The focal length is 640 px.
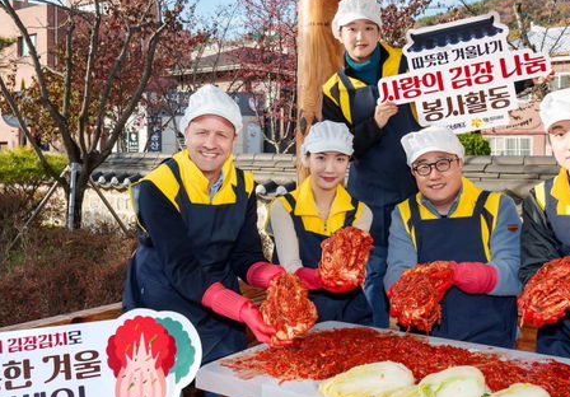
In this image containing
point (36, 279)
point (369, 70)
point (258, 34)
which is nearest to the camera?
point (369, 70)

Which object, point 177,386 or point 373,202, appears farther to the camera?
point 373,202

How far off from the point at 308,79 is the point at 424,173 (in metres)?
1.66

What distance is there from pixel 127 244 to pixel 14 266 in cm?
140

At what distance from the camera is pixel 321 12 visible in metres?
4.82

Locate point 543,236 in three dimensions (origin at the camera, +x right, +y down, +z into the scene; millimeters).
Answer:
(1284, 186, 3088)

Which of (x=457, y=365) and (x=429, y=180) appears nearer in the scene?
(x=457, y=365)

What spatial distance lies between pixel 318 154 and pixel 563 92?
142 centimetres

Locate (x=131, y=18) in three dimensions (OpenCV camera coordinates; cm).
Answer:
(-276, -325, 1191)

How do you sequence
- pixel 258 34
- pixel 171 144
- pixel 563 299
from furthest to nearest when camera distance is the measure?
pixel 171 144, pixel 258 34, pixel 563 299

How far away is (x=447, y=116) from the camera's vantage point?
3.67 meters

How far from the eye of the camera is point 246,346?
387 centimetres

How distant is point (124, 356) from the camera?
104 inches

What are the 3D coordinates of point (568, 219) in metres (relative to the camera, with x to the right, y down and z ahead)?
(1.37, 0.10, 3.00)

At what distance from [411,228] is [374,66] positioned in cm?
113

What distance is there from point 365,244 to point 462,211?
2.13ft

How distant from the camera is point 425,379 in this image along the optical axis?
2338 millimetres

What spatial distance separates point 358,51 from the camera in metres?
3.99

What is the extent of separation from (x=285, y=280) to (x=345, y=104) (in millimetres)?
1603

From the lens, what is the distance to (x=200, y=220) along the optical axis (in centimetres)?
338

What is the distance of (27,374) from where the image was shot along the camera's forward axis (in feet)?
8.16

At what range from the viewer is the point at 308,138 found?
12.3 feet
